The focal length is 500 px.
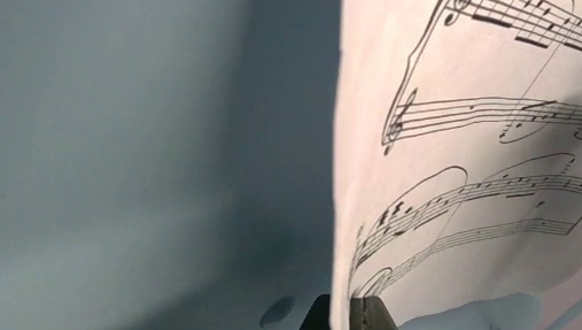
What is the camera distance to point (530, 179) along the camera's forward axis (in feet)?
0.43

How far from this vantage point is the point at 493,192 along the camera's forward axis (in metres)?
0.12

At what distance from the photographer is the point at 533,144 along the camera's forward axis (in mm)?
118

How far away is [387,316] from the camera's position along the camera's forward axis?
8.0cm

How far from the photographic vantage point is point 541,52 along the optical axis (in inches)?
3.83

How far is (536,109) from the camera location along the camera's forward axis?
0.359ft

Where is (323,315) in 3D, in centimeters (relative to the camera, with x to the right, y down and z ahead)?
(0.6, 2.5, 8.3)

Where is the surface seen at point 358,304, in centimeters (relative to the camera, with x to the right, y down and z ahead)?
(1.2, 2.4, 8.6)

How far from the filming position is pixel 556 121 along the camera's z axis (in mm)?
115

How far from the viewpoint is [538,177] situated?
0.13m

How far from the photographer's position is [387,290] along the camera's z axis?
119 mm
